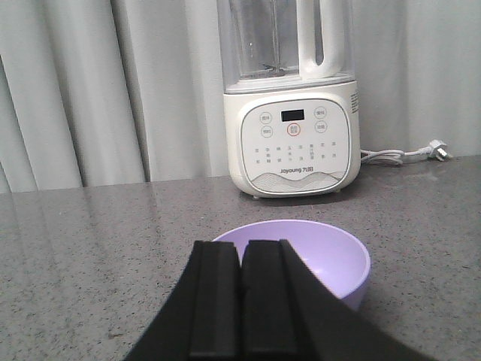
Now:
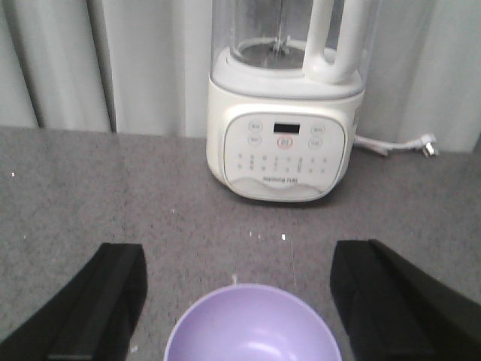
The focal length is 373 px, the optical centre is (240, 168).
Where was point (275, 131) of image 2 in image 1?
[283, 119]
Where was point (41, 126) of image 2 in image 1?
[85, 186]
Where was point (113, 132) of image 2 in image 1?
[147, 182]
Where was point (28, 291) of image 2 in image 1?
[69, 277]
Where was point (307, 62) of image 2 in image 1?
[301, 66]
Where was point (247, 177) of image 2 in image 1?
[266, 172]
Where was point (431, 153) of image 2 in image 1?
[444, 155]
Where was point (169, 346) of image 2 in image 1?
hidden
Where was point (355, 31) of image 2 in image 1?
[335, 30]
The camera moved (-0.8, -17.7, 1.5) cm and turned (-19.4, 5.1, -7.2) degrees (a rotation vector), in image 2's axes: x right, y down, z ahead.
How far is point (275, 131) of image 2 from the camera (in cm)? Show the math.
In image 1: (283, 119)
Lens distortion: small
Without the rotation = (283, 119) rotated by (19.4, -5.1, 7.2) degrees = (267, -15)
Disparity in y = -15 - 131 = -146 px
Pixels from centre = -15 - 168 = -183 px
Depth = (focal length * move down - pixels from centre * move ahead) / disparity = (373 * (-17.7) - (-183) * 1.5) / (-146) = (-6602.1 - (-274.5)) / (-146) = -6327.6 / (-146) = 43.3 cm
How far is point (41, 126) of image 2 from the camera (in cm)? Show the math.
In image 1: (85, 186)
Lens distortion: small
Without the rotation = (85, 186) rotated by (19.4, -5.1, 7.2) degrees = (42, 30)
Disparity in y = 30 - 126 = -96 px
Pixels from centre = 30 - 168 = -138 px
Depth = (focal length * move down - pixels from centre * move ahead) / disparity = (373 * (-17.7) - (-138) * 1.5) / (-96) = (-6602.1 - (-207)) / (-96) = -6395.1 / (-96) = 66.6 cm
